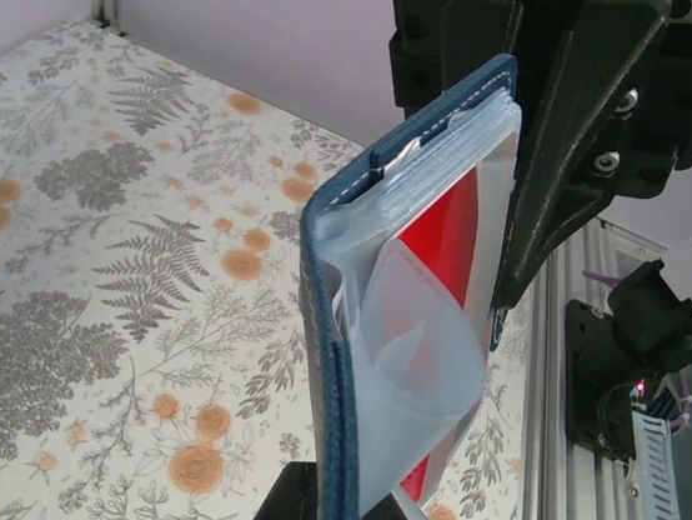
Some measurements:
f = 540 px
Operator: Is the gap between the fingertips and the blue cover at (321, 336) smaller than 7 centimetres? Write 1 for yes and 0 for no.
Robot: 1
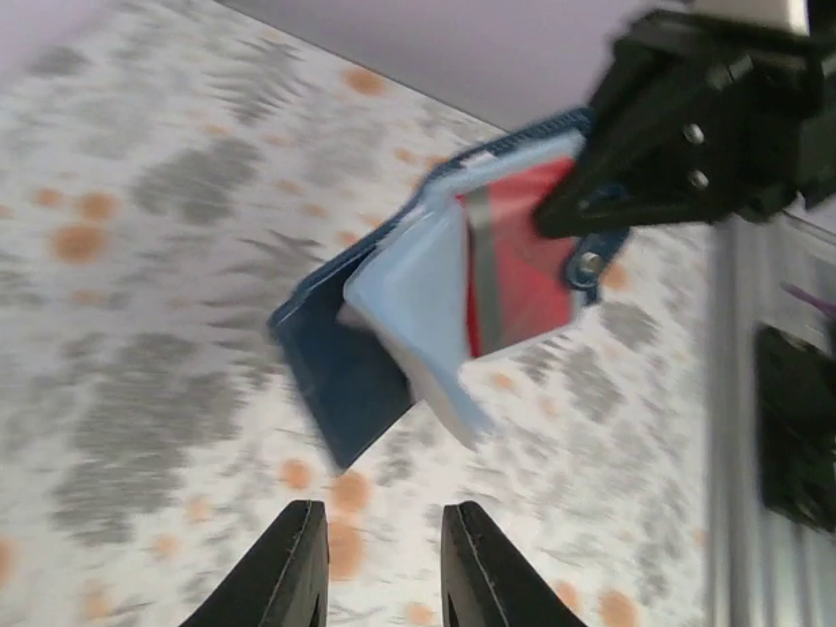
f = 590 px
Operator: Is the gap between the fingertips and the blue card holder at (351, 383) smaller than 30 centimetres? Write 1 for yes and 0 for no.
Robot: 1
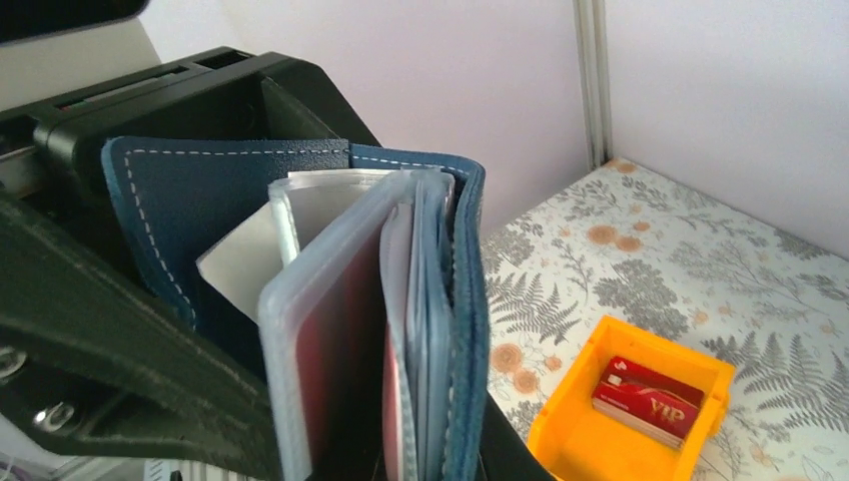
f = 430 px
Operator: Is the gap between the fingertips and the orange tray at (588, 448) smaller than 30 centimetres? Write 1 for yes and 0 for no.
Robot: 0
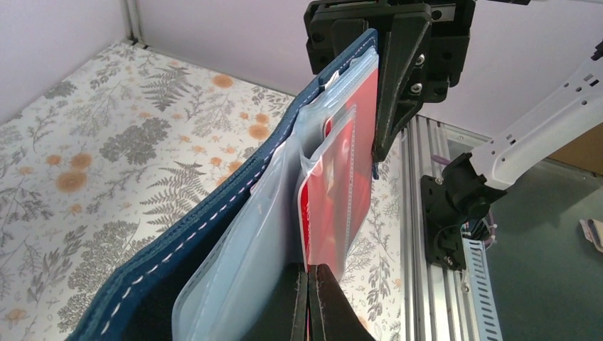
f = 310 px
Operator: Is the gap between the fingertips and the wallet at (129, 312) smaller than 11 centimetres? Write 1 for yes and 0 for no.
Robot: 1
